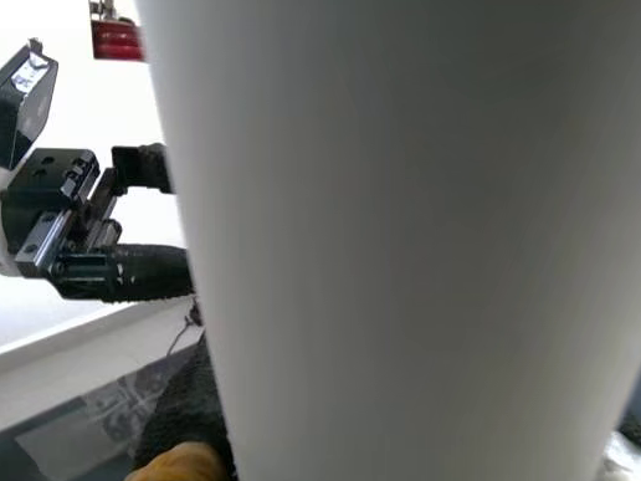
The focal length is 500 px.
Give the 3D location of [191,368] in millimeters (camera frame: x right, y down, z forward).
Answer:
(-20, 20, 79)

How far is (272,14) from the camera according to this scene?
1.61 inches

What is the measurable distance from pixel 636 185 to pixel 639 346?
0.021 metres

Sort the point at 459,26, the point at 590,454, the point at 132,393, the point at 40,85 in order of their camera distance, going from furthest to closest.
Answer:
the point at 132,393 → the point at 40,85 → the point at 590,454 → the point at 459,26

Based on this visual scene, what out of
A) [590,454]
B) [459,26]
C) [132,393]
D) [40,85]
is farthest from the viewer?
[132,393]

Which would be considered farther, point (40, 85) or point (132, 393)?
point (132, 393)

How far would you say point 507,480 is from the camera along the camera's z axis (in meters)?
0.057

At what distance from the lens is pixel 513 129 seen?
4.2cm

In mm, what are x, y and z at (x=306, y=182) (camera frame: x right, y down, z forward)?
(-1, -5, 45)

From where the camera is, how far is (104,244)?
0.241m

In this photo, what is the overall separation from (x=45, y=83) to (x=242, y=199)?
0.637 ft

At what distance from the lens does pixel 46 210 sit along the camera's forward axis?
0.224 m

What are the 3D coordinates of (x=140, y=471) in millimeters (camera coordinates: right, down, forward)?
(-24, 31, 66)

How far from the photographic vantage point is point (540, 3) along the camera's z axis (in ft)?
0.127

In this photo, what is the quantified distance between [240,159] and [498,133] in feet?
0.074

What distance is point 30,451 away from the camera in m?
0.348

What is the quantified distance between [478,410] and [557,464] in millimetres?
15

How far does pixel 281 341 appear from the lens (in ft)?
0.172

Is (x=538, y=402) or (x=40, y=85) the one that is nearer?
(x=538, y=402)

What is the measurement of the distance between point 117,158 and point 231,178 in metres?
0.247

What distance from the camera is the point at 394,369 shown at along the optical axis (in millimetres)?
51

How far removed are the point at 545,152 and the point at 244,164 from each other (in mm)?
26
